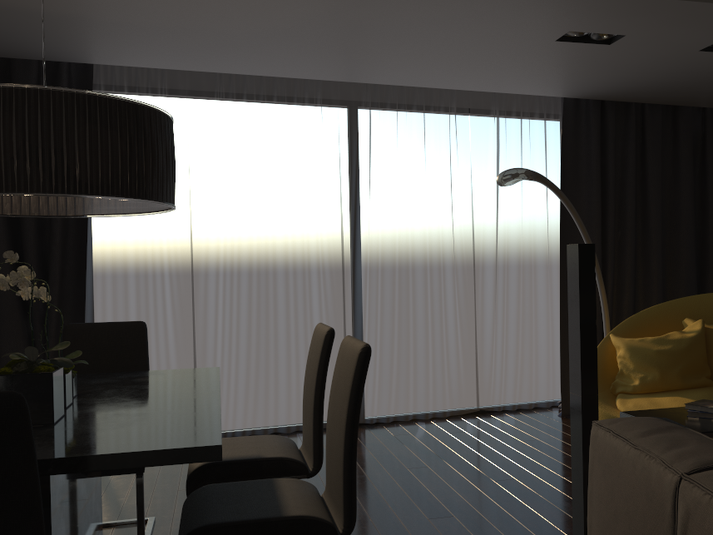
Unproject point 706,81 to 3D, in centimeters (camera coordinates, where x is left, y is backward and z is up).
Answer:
(-252, -510, 134)

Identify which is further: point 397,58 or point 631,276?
point 631,276

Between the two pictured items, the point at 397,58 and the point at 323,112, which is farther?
the point at 323,112

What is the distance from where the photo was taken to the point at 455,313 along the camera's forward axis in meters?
5.78

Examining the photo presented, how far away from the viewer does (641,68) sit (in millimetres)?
4761

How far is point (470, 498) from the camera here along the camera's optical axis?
12.2 ft

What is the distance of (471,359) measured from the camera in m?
5.86

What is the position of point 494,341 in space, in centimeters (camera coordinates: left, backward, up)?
(-114, -594, -61)

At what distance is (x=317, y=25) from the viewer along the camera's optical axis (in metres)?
3.95

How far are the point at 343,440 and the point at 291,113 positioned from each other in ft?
12.3

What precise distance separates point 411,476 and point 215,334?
1.85 metres

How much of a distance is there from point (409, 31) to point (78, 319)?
111 inches

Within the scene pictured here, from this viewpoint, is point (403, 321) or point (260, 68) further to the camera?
point (403, 321)

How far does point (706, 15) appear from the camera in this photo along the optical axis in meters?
3.75

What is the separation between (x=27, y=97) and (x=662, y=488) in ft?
6.63

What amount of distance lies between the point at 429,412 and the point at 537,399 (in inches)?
39.3

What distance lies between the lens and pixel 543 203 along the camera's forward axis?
19.8ft

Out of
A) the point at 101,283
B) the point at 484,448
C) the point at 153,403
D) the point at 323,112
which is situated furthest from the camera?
the point at 323,112

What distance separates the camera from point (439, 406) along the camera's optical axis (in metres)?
5.78

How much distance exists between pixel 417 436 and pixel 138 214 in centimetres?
301

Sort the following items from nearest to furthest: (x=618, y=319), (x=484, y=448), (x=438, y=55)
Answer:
1. (x=438, y=55)
2. (x=484, y=448)
3. (x=618, y=319)

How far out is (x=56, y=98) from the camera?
2155 millimetres

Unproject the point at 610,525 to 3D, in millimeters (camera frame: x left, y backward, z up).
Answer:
(-765, -2146, -779)
